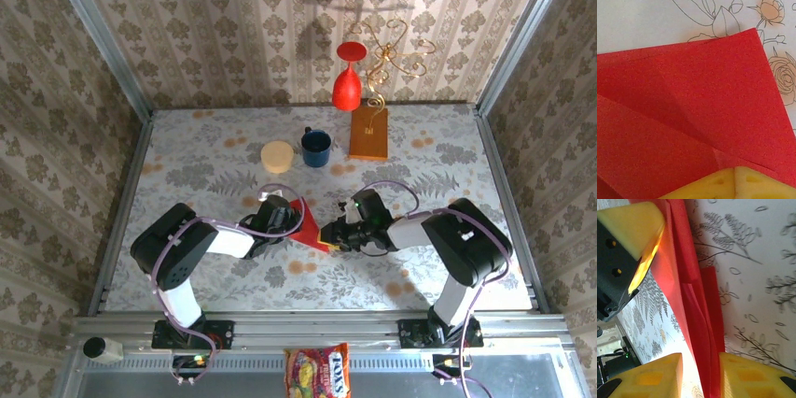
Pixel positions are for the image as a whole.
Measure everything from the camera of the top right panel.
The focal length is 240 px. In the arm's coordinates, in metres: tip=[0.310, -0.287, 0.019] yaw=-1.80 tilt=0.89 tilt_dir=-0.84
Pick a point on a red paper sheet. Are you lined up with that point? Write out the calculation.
Red paper sheet: at (673, 104)
Where the gripper would land if lowered straight down: (727, 179)
Error right in the image ≈ -0.025 m
Error up in the image ≈ 0.028 m
Image right, in the arm's axes = (cos(yaw), sin(yaw)) = (cos(-1.80), sin(-1.80)) = (-0.227, -0.974)
Image up, in the arm's axes = (-sin(yaw), cos(yaw)) = (0.974, -0.227)
Move = error right × image right + error up × image up = -0.025 × (-0.227, -0.974) + 0.028 × (0.974, -0.227) = (0.033, 0.018) m
Goal = tip + move = (0.310, -0.287) + (0.033, 0.018) = (0.343, -0.269) m
Length of the move = √(0.033² + 0.018²) = 0.038 m
Lined up (within 0.02 m)? 0.038 ≥ 0.02, so no
